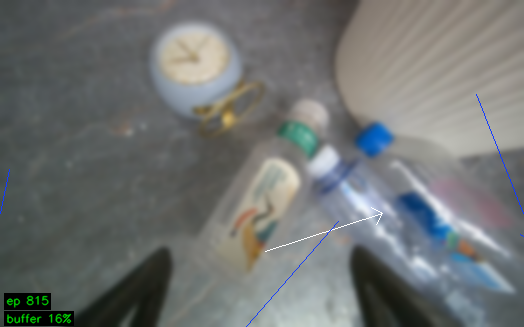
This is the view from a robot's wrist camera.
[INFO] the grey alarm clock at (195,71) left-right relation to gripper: Left.
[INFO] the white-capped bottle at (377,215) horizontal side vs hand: Right.
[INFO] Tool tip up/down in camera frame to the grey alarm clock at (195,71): Up.
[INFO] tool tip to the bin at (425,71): 7 inches.
